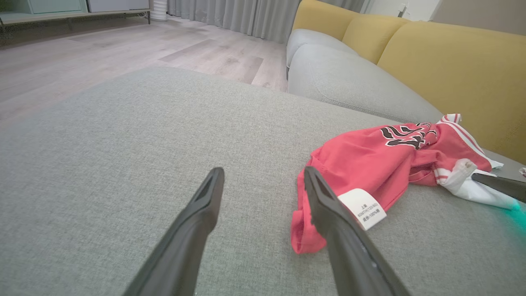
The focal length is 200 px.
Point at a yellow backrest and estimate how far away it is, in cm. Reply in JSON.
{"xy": [452, 61], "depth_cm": 81.1}
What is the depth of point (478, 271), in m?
0.180
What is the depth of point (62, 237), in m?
0.139
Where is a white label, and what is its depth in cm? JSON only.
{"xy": [363, 207], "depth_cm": 15.8}
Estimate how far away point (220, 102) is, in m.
0.320
